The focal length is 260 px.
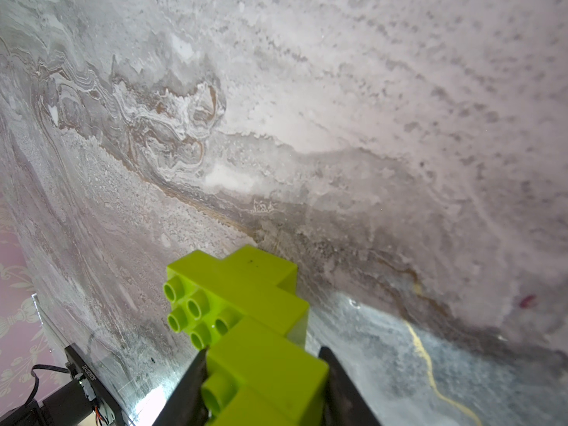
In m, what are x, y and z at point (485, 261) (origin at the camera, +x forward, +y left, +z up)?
(0.086, -0.061, -0.014)

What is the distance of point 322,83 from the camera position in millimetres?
96

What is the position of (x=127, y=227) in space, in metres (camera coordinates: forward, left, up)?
(0.210, 0.133, -0.012)

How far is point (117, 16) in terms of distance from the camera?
146mm

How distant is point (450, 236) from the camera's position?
8.9 centimetres

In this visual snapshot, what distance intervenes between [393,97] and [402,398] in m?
0.11

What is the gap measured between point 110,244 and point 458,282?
0.27m

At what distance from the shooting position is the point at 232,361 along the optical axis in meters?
0.07

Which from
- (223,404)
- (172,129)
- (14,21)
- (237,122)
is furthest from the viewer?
(14,21)

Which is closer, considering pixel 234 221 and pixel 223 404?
pixel 223 404

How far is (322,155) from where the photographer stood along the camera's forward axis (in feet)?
0.34

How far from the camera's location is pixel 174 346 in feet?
0.72

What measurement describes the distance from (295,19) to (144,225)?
0.547ft

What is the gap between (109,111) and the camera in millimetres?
178

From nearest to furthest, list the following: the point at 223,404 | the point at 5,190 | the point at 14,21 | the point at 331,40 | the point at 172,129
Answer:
the point at 223,404, the point at 331,40, the point at 172,129, the point at 14,21, the point at 5,190

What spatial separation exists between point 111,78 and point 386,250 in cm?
19.3

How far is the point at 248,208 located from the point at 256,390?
0.257 feet

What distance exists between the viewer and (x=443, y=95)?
0.08 meters

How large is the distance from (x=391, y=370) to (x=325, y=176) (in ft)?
0.26

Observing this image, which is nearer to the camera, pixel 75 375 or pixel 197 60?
pixel 197 60

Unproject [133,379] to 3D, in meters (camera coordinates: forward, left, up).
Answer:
(0.309, 0.190, -0.194)

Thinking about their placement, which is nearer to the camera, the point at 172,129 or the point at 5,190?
the point at 172,129

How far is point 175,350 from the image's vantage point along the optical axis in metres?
0.22
